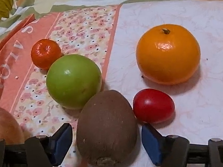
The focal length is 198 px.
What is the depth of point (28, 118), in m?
0.212
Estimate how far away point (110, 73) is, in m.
0.221
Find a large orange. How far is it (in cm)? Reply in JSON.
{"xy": [168, 57], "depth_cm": 16.1}
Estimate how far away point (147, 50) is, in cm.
17.0
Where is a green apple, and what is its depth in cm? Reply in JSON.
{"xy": [74, 81], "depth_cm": 17.3}
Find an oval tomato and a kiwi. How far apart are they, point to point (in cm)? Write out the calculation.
Oval tomato: pixel (153, 106), depth ≈ 15.5 cm
Kiwi: pixel (106, 124), depth ≈ 14.4 cm
Gap across the image ≈ 3.9 cm
Depth gap = 15.5 - 14.4 = 1.1 cm
Straight-line distance = √(gap across the image² + depth gap²) = √(3.9² + 1.1²) = 4.1 cm
